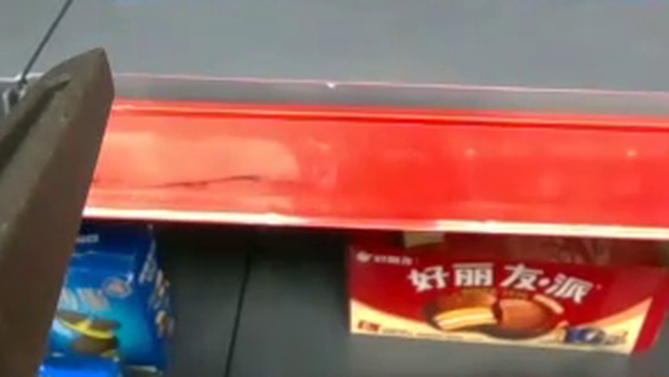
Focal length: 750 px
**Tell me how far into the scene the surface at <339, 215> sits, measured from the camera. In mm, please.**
Roughly 255mm from the viewpoint.

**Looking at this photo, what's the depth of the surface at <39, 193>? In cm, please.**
The depth is 9.3cm.

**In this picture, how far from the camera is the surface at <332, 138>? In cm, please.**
That's 24.4cm.

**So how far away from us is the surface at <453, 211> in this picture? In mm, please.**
Close to 254mm.

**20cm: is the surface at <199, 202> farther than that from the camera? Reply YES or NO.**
YES

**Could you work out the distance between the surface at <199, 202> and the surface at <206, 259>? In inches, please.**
It's about 18.0in.

